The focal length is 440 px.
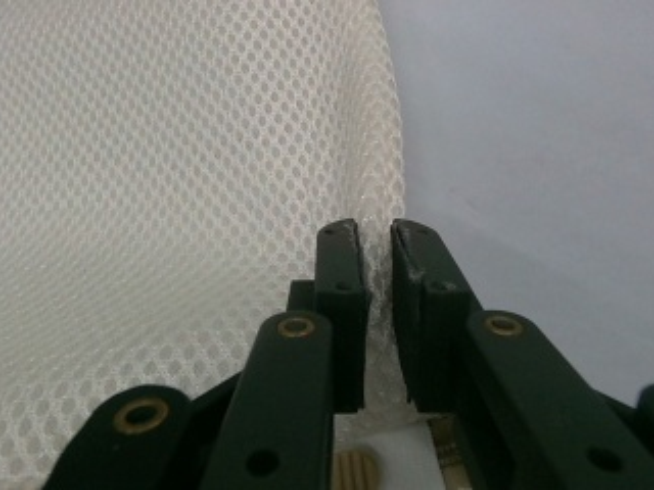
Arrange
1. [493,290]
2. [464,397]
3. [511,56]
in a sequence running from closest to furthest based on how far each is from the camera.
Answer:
[464,397]
[493,290]
[511,56]

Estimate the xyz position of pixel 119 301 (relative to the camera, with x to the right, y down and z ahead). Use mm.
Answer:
(-58, 16, 127)

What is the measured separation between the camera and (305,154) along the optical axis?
13.0 centimetres

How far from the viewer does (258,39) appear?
0.150 metres

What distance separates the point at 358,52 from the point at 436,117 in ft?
0.103

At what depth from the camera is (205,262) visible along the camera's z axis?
127mm

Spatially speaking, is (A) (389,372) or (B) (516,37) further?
(B) (516,37)

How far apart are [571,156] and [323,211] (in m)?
0.074

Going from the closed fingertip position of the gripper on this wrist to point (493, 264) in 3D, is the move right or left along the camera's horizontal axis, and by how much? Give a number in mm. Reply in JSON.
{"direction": "right", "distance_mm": 31}

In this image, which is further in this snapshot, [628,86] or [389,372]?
[628,86]

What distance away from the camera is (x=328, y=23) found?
0.146m

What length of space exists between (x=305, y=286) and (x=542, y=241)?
7.1 centimetres

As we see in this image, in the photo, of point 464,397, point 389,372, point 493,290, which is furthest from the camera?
point 493,290

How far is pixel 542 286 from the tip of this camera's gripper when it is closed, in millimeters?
42

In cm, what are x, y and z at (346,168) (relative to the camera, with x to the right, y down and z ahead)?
(0.5, -2.1, 12.1)

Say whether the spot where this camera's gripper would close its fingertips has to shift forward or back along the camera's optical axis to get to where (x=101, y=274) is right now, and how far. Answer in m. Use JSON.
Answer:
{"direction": "forward", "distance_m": 0.024}

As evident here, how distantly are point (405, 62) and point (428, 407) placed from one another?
0.117 meters

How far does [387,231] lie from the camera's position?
3.91 inches

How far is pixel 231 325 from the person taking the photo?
10.8 centimetres

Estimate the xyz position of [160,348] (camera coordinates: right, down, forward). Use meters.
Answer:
(-0.040, 0.025, 0.108)

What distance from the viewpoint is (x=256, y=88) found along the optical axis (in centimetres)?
14.3

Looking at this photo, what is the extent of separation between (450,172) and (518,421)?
0.300ft

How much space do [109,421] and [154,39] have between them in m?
0.148

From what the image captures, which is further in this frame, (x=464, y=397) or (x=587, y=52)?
(x=587, y=52)

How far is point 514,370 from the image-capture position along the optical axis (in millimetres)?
59

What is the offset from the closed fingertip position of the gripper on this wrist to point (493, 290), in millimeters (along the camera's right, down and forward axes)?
(30, 4, 4)

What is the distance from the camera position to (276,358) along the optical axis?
6.4 cm
